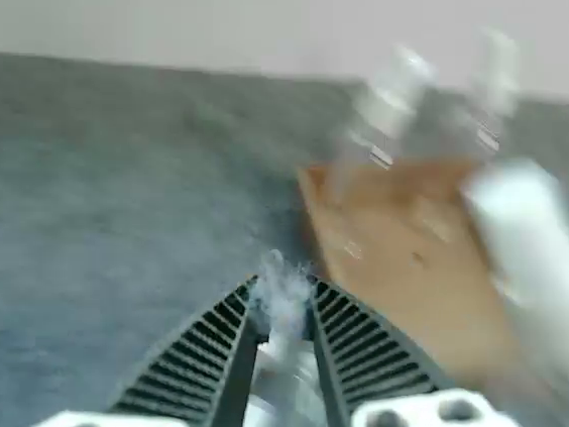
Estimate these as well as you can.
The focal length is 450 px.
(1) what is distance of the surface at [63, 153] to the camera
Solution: Around 35.7 cm.
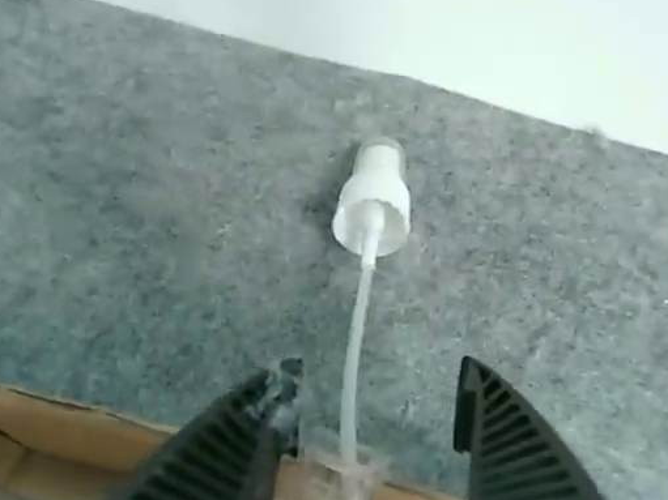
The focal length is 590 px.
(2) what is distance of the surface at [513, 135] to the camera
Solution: Around 22.4 cm.
